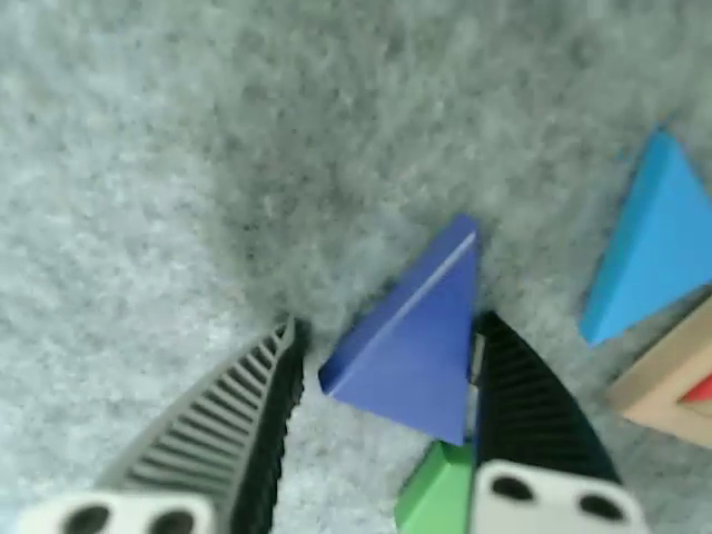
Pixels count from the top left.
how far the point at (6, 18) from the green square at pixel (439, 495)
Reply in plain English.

The distance of the point at (6, 18) from the green square at pixel (439, 495) is about 0.142 meters.

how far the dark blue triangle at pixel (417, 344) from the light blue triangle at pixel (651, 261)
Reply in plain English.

The distance of the dark blue triangle at pixel (417, 344) from the light blue triangle at pixel (651, 261) is about 0.049 meters.

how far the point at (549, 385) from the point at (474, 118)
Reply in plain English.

The distance of the point at (549, 385) from the point at (474, 118) is about 0.052 meters.

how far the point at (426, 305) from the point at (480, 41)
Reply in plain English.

The distance of the point at (426, 305) from the point at (480, 41) is about 0.049 meters.

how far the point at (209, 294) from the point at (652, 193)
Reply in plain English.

The distance of the point at (209, 294) from the point at (652, 193) is about 0.089 meters.

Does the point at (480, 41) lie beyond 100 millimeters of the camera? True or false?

False.

